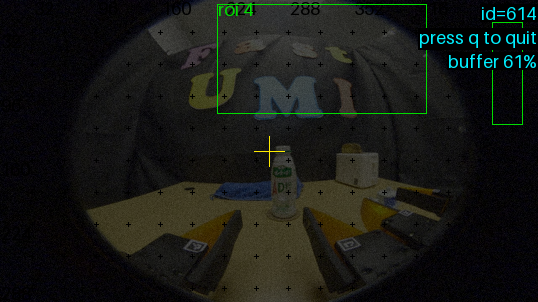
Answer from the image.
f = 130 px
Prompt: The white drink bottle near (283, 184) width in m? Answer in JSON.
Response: {"estimate_m": 0.063}

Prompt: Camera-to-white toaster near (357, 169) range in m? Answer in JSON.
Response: {"estimate_m": 0.490}

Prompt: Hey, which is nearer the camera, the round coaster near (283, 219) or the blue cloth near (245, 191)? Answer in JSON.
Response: {"estimate": "round coaster"}

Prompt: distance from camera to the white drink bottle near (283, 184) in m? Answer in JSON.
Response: {"estimate_m": 0.314}

